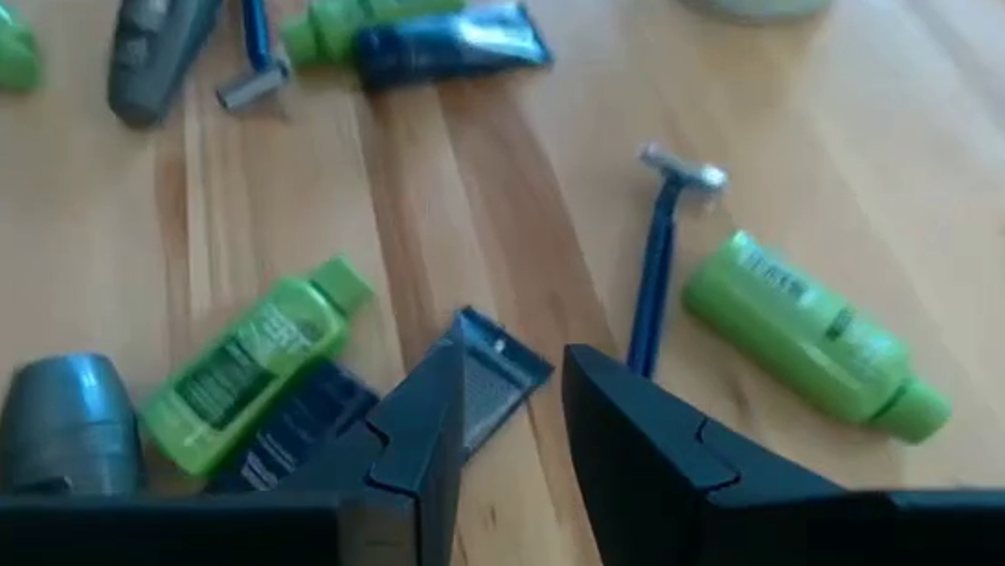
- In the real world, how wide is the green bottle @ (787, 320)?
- 3.7 centimetres
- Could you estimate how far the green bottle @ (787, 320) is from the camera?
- 22.3 centimetres
